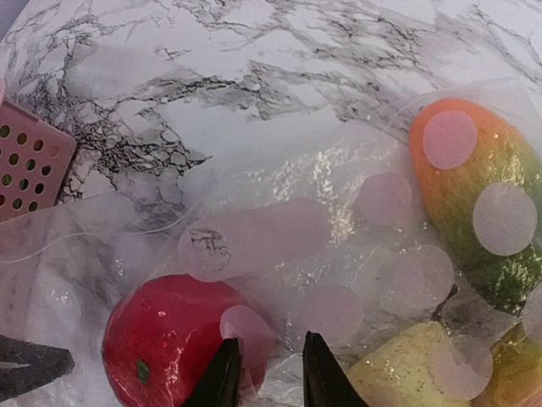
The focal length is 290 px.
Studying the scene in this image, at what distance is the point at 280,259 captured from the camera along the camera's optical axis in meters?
0.150

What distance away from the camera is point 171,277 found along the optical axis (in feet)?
0.393

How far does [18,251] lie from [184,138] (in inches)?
6.51

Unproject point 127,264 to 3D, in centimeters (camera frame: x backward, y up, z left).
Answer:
(-17.2, -4.1, 8.9)

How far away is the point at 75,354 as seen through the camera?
17.0 centimetres

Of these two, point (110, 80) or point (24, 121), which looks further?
point (110, 80)

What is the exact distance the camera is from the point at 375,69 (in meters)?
0.161

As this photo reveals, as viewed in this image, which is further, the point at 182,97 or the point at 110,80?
the point at 110,80

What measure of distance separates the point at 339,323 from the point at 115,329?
10.5 centimetres

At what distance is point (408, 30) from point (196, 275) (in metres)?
0.210

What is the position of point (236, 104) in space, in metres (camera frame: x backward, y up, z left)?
(-0.176, 0.060, 0.018)

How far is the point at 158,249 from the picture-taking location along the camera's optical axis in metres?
0.169

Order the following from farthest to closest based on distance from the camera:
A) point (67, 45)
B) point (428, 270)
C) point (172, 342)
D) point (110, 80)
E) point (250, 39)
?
point (67, 45), point (110, 80), point (250, 39), point (428, 270), point (172, 342)

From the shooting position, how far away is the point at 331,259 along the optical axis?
5.76 inches

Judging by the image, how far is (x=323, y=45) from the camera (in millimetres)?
172

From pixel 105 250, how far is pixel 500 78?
0.975 feet

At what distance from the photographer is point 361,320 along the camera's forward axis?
5.24 inches
